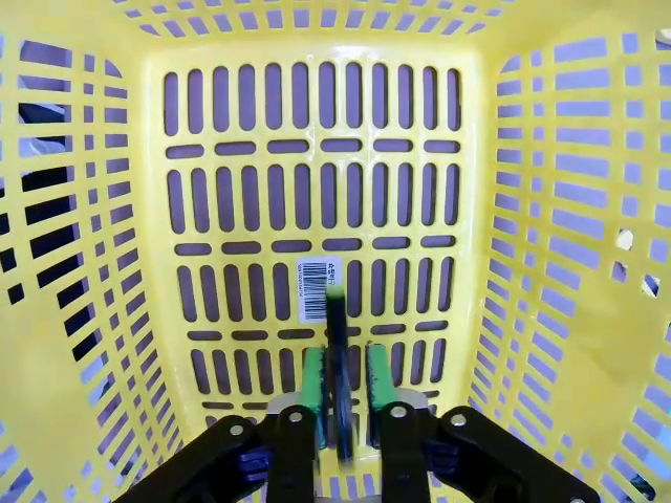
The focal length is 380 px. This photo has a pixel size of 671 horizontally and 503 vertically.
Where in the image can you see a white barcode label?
(320, 290)

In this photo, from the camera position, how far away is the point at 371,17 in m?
0.148

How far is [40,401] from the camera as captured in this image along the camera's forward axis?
10.1 cm

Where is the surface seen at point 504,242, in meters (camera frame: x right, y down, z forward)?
(0.091, -0.007, 0.188)

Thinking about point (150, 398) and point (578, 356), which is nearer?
point (578, 356)

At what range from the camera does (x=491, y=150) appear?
0.189 m

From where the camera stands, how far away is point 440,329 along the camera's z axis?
0.228m

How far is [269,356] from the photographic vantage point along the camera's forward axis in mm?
223

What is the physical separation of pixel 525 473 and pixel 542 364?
0.101 meters

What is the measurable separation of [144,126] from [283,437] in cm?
16.8

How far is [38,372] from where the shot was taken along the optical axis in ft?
0.336

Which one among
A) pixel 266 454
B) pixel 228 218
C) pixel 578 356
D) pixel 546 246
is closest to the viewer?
pixel 266 454

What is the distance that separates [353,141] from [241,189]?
6.4 centimetres

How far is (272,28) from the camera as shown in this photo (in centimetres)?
15.6

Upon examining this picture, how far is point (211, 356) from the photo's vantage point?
22.0 centimetres

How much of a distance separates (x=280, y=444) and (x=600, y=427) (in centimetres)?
12.8

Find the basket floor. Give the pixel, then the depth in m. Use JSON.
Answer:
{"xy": [242, 210], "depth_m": 0.196}

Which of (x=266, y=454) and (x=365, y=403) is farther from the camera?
(x=365, y=403)

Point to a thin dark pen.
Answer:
(336, 347)

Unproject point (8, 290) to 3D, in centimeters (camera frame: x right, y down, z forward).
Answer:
(-10.8, 1.2, 9.2)
